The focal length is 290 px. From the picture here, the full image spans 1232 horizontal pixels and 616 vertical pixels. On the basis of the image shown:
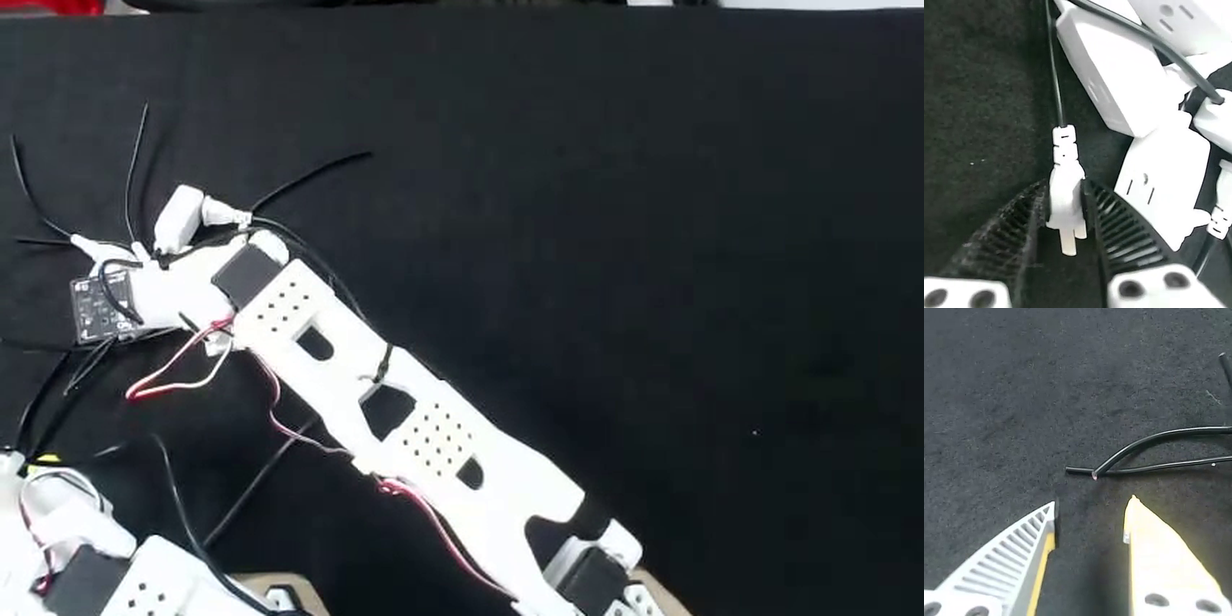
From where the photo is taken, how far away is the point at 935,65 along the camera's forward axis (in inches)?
4.10

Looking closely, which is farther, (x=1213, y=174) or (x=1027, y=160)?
(x=1213, y=174)

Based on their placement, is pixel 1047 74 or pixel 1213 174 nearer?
pixel 1047 74

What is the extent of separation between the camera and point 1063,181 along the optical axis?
0.118 metres

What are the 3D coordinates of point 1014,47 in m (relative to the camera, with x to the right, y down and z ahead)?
(-0.024, -0.040, 0.111)

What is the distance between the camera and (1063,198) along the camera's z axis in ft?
0.391

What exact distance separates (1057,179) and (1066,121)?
0.082 ft

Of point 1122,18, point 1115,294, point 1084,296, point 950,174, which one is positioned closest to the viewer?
point 1115,294

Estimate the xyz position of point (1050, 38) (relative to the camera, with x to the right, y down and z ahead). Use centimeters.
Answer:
(-1.1, -4.5, 11.2)

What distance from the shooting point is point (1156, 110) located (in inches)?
4.28

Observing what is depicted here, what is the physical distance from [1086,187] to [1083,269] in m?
0.050

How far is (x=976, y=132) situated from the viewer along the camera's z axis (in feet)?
0.372

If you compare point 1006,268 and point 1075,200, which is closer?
point 1006,268

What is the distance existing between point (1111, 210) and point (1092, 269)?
0.054 meters

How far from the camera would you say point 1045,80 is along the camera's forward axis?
11.7 centimetres

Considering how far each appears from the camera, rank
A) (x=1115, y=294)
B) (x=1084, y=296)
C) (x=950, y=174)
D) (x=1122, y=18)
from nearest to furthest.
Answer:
1. (x=1115, y=294)
2. (x=1122, y=18)
3. (x=950, y=174)
4. (x=1084, y=296)

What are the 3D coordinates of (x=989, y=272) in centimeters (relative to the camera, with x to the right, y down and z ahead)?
(-2.5, 3.3, 8.3)

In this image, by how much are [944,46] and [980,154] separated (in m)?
0.041

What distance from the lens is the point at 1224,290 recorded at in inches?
7.15

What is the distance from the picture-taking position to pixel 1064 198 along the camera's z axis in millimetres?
119

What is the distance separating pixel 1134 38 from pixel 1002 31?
0.048 meters

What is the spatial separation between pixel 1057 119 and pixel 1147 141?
3.8 centimetres

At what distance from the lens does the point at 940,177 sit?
0.371 ft
